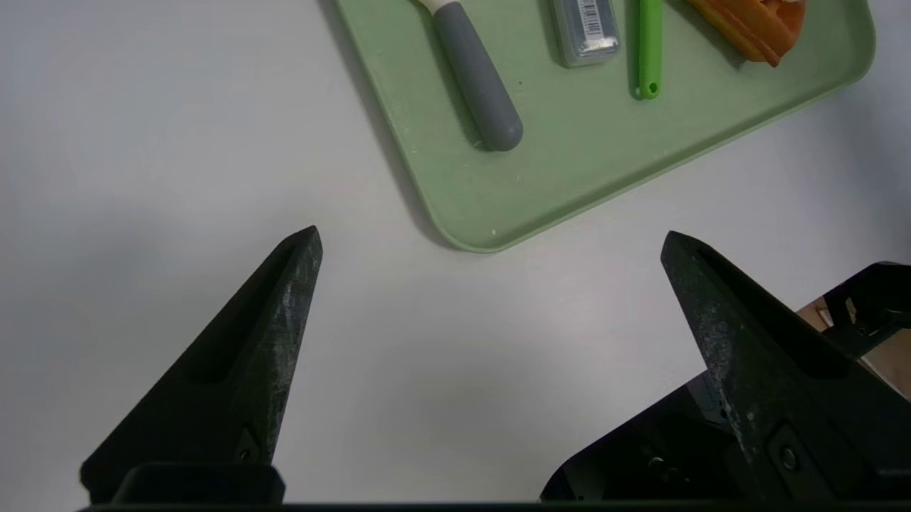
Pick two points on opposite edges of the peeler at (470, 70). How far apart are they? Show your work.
True span ≈ 2.3 cm
Edges: (454, 78), (492, 61)
Span in pixels = sqrt((492 - 454)^2 + (78 - 61)^2) = 42 px
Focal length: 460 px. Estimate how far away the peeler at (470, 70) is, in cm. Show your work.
Depth = focal length * true span / span in pixels = 460 * 2.3 / 42 = 25.2 cm
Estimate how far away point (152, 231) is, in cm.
22.7
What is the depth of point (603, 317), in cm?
29.7
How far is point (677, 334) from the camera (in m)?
0.31
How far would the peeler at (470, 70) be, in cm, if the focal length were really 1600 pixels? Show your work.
Depth = focal length * true span / span in pixels = 1600 * 2.3 / 42 = 87.6 cm
